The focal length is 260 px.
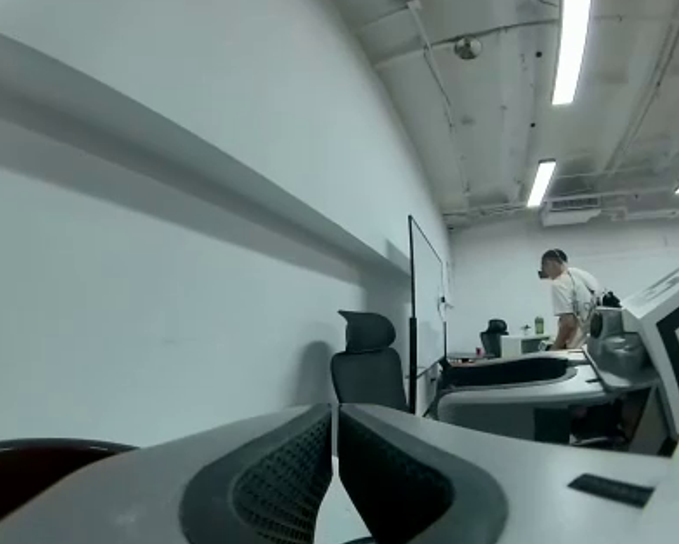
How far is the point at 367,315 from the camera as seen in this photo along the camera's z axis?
3.491ft

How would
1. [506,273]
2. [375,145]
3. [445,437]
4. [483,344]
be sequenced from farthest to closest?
[506,273], [483,344], [375,145], [445,437]

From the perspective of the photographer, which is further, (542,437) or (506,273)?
(506,273)

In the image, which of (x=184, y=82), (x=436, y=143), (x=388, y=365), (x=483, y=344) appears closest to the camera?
(x=184, y=82)

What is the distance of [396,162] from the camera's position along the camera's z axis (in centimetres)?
190.1

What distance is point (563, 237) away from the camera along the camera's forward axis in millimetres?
3786

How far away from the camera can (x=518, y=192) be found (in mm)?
3704

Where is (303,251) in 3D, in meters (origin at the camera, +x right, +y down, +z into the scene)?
(-0.143, -0.082, 1.019)

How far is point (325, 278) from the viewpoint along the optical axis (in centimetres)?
114.6

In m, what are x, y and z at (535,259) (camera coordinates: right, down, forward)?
(3.316, -0.217, 3.888)

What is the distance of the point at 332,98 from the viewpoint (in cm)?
105.2

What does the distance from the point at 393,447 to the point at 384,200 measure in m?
1.544

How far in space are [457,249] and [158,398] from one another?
472.5 cm

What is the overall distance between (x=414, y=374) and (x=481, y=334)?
104.75 inches

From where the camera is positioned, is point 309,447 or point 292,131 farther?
point 292,131

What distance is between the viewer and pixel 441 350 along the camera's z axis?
2004 millimetres

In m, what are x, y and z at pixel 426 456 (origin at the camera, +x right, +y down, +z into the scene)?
(0.026, 0.053, 0.065)

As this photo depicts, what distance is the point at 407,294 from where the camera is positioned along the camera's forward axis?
2.289m

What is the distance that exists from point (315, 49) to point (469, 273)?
4.162 meters

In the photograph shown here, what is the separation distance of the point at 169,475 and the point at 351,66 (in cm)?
181.0

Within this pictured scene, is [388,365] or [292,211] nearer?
[292,211]

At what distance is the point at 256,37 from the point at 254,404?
1.134 meters

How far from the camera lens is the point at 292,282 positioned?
950mm
